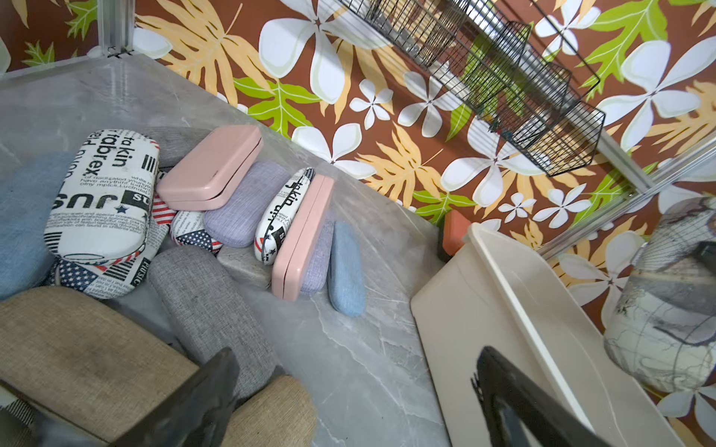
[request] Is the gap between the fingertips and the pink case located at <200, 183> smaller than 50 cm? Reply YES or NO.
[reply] YES
